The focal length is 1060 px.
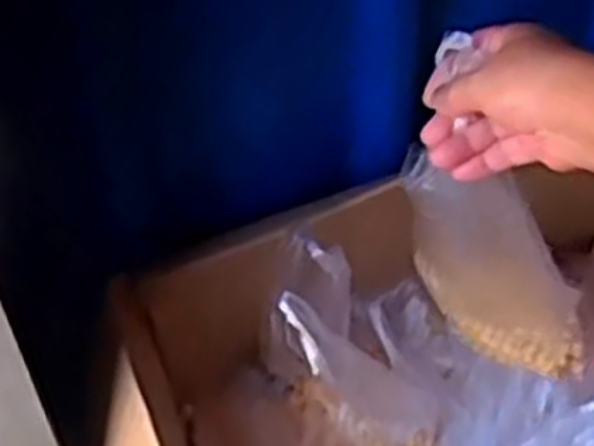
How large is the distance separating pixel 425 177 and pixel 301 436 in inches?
10.61

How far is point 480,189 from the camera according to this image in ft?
2.125

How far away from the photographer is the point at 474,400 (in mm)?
845

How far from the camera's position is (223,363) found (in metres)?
0.795

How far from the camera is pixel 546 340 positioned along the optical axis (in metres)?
0.737

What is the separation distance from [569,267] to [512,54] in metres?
0.447

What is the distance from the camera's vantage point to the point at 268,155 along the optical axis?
2.486 ft

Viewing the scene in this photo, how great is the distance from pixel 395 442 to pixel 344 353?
13.9 cm

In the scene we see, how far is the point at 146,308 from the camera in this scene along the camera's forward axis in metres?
0.763

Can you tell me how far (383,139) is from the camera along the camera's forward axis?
0.772 metres

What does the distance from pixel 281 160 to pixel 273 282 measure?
8.9 centimetres

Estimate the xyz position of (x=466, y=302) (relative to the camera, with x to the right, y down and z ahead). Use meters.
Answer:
(0.122, 0.058, 0.762)

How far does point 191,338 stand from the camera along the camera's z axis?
0.779 meters

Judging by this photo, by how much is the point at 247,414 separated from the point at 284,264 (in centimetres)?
12.9

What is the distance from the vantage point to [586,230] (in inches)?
36.91

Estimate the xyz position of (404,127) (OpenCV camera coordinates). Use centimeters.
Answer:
(7.8, -6.9, 77.2)

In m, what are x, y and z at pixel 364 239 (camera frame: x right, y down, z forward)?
(0.059, 0.015, 0.930)

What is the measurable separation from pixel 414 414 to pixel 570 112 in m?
0.323
